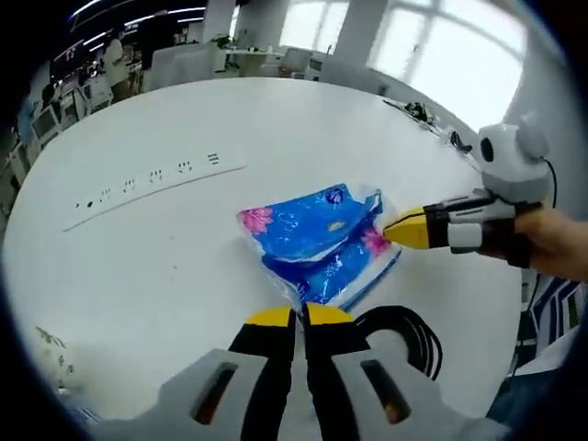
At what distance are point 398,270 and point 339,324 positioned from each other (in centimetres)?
14.2

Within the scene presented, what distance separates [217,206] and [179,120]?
259 millimetres

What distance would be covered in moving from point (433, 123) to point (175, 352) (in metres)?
1.496

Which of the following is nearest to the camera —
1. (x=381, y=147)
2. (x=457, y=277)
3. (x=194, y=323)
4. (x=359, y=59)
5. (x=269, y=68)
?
(x=194, y=323)

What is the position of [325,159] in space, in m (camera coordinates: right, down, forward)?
(0.040, -0.093, 0.291)

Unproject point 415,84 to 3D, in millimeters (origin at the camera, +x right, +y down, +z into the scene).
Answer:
(1257, -1455, 1444)

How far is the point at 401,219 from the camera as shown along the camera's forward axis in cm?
17.3

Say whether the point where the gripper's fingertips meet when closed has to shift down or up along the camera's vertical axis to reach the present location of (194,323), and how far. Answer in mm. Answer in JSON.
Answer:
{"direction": "down", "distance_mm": 29}

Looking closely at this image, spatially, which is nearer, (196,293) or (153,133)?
(196,293)

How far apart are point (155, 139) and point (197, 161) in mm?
127

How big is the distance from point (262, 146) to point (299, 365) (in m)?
0.280

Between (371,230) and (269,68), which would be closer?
(371,230)

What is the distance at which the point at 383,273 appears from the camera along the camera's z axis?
0.177 metres

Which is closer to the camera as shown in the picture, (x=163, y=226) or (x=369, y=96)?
(x=163, y=226)

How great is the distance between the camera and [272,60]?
6.977 ft

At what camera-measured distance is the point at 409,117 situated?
833 millimetres

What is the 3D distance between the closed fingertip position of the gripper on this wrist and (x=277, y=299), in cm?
3.0

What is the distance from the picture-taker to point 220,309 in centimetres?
12.9

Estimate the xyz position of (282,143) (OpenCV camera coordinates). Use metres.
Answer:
(-0.028, -0.121, 0.295)

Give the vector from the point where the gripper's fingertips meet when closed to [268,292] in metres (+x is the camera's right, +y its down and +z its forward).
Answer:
(-0.023, 0.009, 0.024)

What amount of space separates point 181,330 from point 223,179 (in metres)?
0.170

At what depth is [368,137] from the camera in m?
0.407

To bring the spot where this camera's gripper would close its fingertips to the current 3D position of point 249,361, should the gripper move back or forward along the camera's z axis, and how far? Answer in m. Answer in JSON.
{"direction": "back", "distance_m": 0.073}

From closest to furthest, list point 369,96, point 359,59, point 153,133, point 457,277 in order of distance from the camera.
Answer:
point 457,277 → point 153,133 → point 369,96 → point 359,59

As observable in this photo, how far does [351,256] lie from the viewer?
16.2 centimetres

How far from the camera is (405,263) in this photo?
0.197 metres

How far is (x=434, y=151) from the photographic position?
53.9 centimetres
